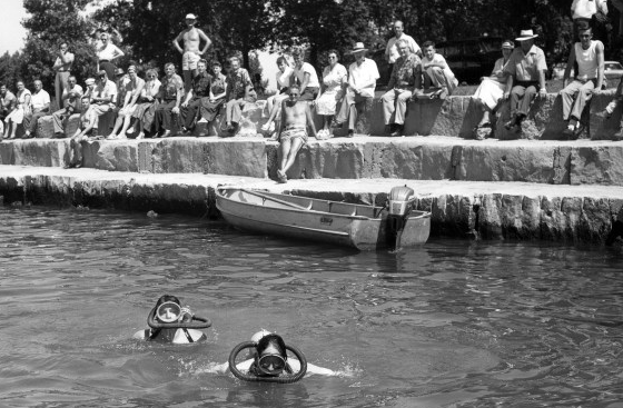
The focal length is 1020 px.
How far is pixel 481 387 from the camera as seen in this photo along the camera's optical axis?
848 centimetres

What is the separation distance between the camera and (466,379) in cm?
871

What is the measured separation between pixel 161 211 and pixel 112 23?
2452 cm

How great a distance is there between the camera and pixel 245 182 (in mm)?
18440

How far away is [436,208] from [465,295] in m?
3.60

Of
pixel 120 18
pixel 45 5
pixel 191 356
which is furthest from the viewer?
pixel 45 5

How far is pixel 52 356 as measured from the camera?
9597 millimetres

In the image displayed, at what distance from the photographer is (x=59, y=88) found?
26181mm

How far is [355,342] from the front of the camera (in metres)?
9.94

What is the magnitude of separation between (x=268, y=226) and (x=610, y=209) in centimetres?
543

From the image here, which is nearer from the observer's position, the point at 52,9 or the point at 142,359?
the point at 142,359

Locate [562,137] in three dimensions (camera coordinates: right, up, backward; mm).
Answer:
(4046, 1077, -16439)

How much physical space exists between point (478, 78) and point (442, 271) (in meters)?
10.7

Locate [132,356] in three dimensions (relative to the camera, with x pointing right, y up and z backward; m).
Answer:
(-1.69, -1.44, -9.60)

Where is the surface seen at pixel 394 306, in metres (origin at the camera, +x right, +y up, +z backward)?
(0.93, -1.15, -11.45)

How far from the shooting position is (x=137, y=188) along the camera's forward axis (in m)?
20.0

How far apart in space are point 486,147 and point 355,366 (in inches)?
305

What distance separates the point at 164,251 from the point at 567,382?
8393 millimetres

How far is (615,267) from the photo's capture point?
13.0 metres

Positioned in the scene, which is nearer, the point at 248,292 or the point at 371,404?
the point at 371,404

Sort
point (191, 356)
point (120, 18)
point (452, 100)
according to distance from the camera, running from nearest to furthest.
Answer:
point (191, 356)
point (452, 100)
point (120, 18)

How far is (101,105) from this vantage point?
23483 millimetres

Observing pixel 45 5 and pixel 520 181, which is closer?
pixel 520 181
